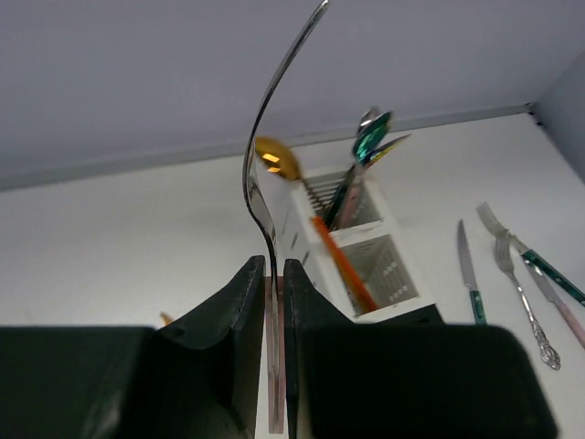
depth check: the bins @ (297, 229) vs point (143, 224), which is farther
point (143, 224)
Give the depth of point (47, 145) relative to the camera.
50.2cm
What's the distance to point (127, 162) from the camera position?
55.5cm
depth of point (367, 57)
52.3cm
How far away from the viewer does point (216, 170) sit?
56.0cm
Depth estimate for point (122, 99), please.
46.9cm
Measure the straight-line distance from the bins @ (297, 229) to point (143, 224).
23.3cm
